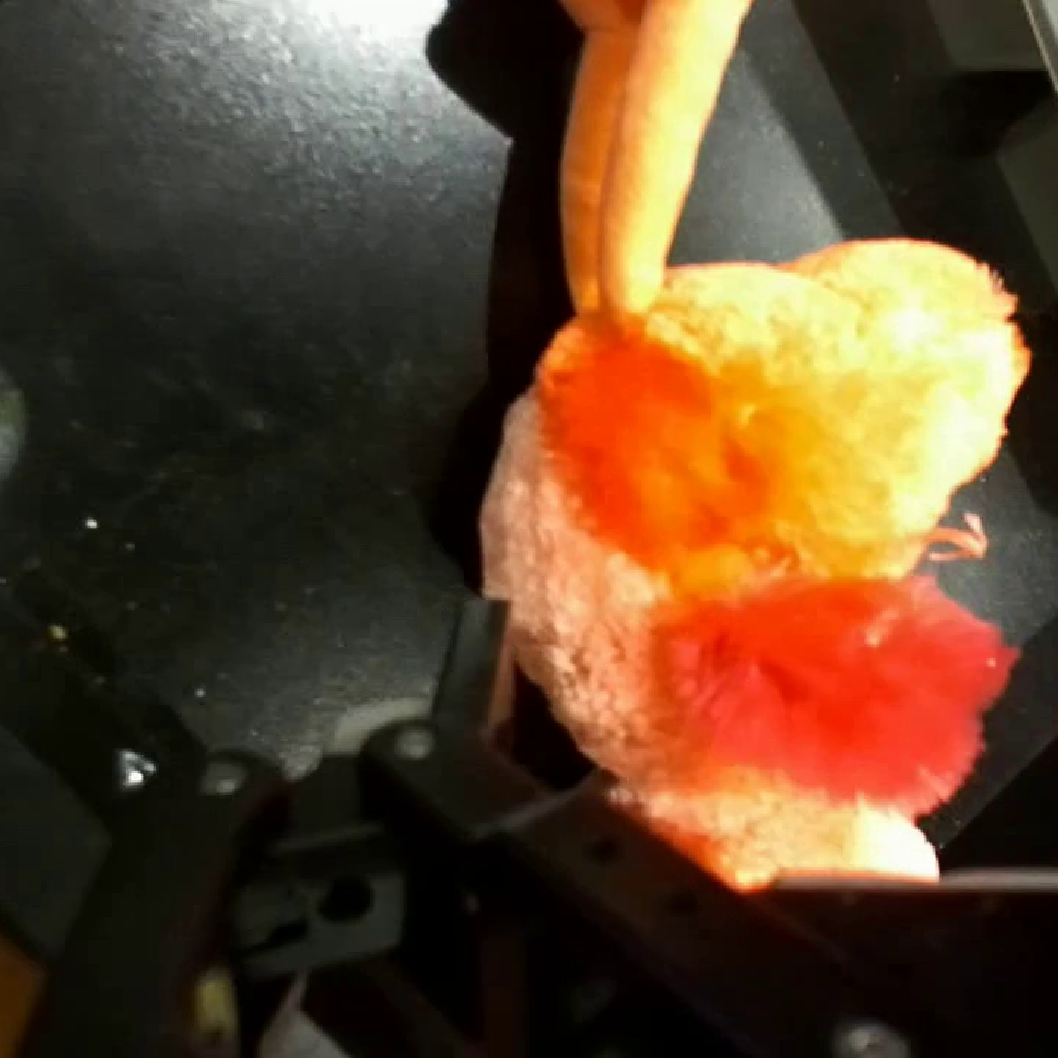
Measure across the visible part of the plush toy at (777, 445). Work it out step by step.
True size ≈ 8.2 cm
Edge pixels: (506, 432), (993, 456)
Size in the image = √((993 − 506)² + (456 − 432)²) = 488 px
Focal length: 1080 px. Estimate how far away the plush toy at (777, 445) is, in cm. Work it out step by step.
Depth = focal length × true size / size in the image = 1080 × 8.2 / 488 = 18.1 cm
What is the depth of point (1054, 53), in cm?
19.6
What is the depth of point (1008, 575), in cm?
29.1
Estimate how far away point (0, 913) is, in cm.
15.7
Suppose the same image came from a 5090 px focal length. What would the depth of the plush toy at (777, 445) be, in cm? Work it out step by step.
Depth = focal length × true size / size in the image = 5090 × 8.2 / 488 = 85.5 cm
